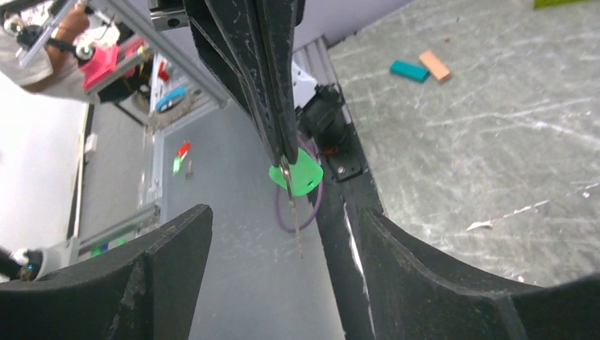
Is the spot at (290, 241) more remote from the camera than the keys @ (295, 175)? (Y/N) Y
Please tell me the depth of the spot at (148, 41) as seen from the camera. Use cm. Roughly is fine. 72 cm
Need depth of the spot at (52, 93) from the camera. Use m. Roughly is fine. 1.36 m
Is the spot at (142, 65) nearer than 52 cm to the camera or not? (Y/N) N
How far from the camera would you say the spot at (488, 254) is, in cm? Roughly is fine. 49 cm
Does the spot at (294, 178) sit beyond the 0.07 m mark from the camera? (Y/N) Y
